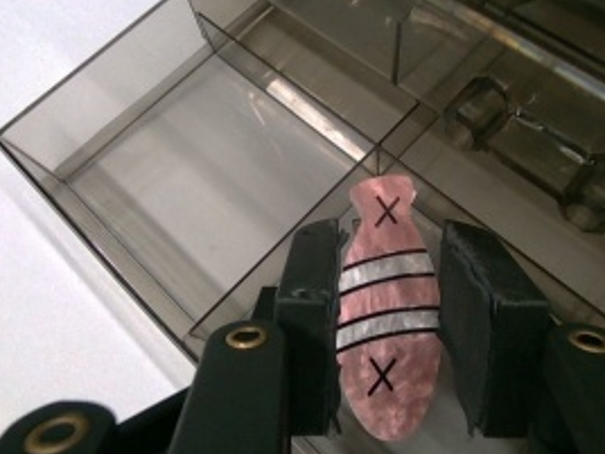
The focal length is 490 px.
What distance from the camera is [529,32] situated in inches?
2.79

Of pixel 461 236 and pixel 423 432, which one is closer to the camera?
pixel 461 236

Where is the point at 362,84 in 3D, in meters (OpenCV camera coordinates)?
(0.019, -0.045, 0.155)

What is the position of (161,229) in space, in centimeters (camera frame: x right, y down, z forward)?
(-4.0, 0.1, 14.5)

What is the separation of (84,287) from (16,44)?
3.97 inches

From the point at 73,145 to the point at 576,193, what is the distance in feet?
0.453

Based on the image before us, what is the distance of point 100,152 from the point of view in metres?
0.158

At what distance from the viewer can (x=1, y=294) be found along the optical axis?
0.143 m

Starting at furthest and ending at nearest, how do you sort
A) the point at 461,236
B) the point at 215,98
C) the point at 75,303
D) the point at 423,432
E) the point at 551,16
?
the point at 215,98, the point at 75,303, the point at 423,432, the point at 461,236, the point at 551,16

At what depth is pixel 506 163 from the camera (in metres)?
0.085

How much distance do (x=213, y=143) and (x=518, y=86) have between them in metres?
0.097

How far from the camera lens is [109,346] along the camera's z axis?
13.3 cm

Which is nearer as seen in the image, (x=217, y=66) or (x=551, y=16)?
(x=551, y=16)

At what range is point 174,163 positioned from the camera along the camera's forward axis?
0.503ft

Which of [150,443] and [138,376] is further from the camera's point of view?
[138,376]

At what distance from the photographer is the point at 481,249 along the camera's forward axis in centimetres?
8.4

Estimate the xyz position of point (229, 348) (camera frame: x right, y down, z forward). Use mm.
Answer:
(-10, 16, 67)

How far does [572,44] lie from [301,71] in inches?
4.14

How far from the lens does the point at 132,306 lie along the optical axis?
0.448 feet

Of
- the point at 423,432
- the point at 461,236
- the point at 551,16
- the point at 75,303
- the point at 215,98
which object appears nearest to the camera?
the point at 551,16

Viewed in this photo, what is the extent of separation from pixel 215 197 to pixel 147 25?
51mm

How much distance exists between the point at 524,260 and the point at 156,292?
99 mm

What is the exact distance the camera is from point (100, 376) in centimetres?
13.0
